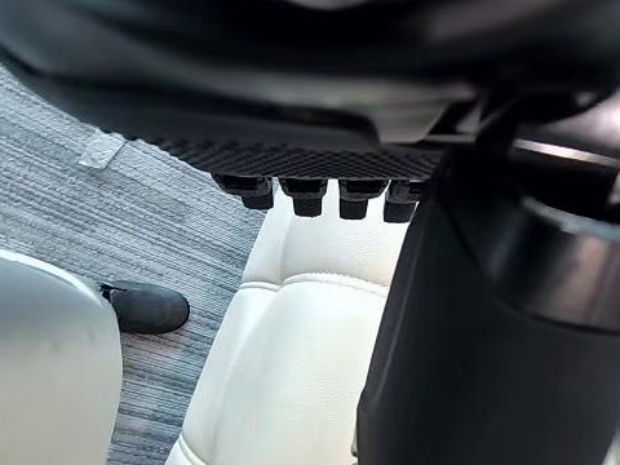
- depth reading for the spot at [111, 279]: 21.6 inches
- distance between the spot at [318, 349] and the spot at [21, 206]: 18.0 inches
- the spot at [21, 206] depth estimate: 20.6 inches
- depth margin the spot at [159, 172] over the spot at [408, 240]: 20.6 inches
